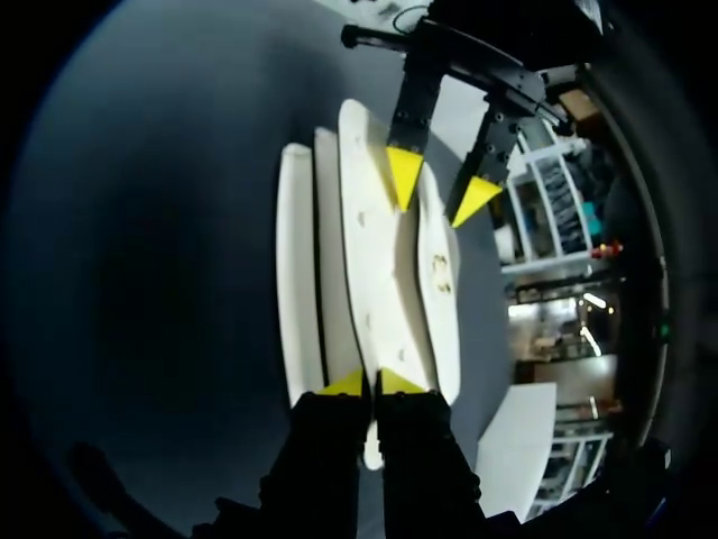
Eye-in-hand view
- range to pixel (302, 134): 0.16 m
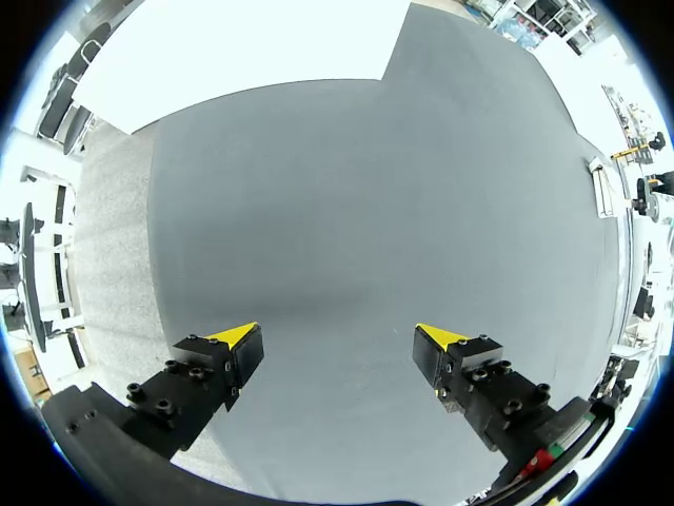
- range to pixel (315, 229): 0.21 m
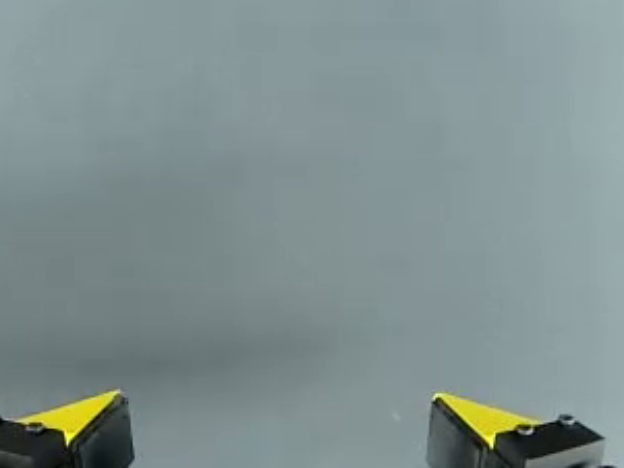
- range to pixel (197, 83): 0.21 m
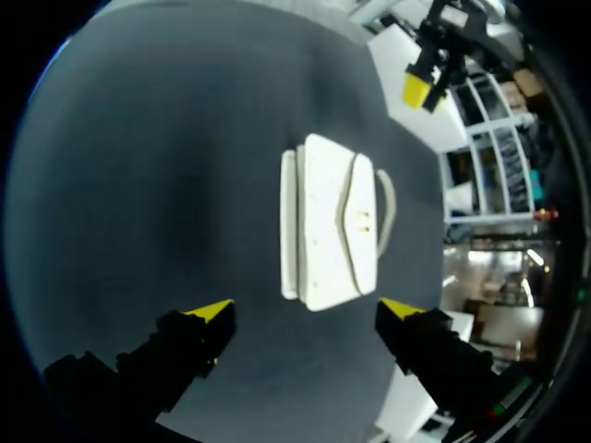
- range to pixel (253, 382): 0.22 m
